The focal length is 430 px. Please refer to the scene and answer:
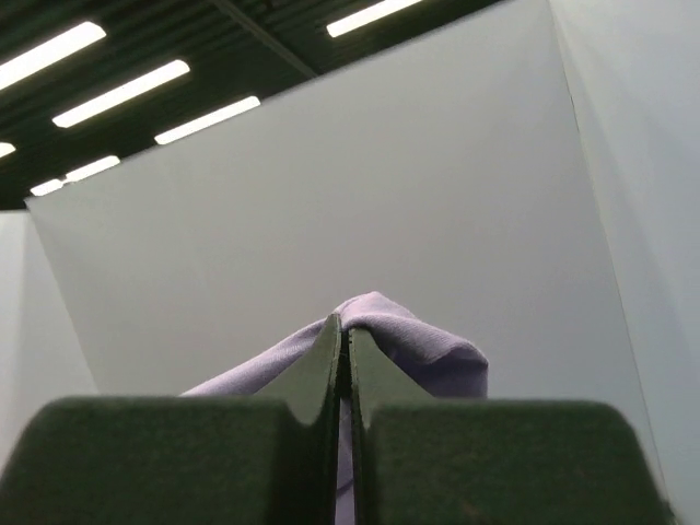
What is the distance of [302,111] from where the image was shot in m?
0.847

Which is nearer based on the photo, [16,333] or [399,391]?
[399,391]

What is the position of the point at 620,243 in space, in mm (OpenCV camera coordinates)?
(449, -40, 707)

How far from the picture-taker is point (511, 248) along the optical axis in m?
0.801

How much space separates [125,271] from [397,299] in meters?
0.639

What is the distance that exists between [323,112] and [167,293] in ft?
1.769

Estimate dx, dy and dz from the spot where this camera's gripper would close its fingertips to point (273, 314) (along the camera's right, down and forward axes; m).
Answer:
(-0.166, 0.084, 0.791)

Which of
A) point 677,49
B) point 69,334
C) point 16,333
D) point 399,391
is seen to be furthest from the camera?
point 69,334

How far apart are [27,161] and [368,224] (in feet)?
13.048

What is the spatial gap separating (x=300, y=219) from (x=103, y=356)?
624mm

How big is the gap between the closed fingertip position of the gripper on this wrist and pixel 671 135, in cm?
52.2

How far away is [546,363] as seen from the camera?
32.49 inches

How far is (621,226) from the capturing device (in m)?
0.685

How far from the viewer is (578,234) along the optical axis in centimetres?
76.9

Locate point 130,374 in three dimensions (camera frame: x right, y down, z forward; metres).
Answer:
(-0.542, 0.264, 1.051)

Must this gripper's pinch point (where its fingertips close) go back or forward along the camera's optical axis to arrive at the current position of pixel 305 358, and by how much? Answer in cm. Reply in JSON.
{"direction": "back", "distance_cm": 4.7}

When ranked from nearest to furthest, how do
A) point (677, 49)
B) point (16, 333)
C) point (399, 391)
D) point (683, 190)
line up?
point (399, 391) < point (677, 49) < point (683, 190) < point (16, 333)

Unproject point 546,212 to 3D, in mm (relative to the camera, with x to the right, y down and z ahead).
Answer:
(355, -99, 775)

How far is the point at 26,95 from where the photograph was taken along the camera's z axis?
9.676 ft

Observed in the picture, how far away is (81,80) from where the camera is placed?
9.757ft

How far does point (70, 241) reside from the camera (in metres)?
1.017

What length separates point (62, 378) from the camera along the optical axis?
101.3 centimetres

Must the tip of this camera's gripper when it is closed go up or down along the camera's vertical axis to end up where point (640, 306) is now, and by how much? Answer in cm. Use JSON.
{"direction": "down", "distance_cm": 4.5}

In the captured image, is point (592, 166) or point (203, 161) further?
point (203, 161)

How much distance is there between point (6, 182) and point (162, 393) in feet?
12.258

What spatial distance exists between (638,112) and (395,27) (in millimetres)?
2661

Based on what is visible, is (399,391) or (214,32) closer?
(399,391)
